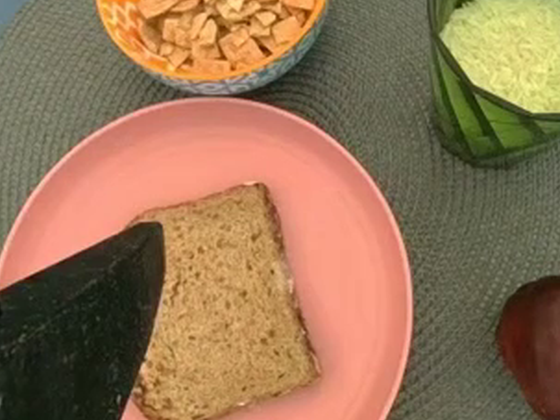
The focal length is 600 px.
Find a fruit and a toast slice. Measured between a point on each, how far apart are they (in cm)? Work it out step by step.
Fruit: at (555, 352), depth ≈ 21.8 cm
Toast slice: at (230, 354), depth ≈ 27.8 cm
Difference in the image plane ≈ 12.9 cm
Depth difference = 27.8 - 21.8 = 6.0 cm
Straight-line distance = √(difference in the image plane² + depth difference²) = √(12.9² + 6.0²) = 14.2 cm
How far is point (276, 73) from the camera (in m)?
0.293
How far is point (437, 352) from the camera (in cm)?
28.5
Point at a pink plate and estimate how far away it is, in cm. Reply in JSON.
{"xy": [185, 148], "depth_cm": 31.1}
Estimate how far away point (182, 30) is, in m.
0.317
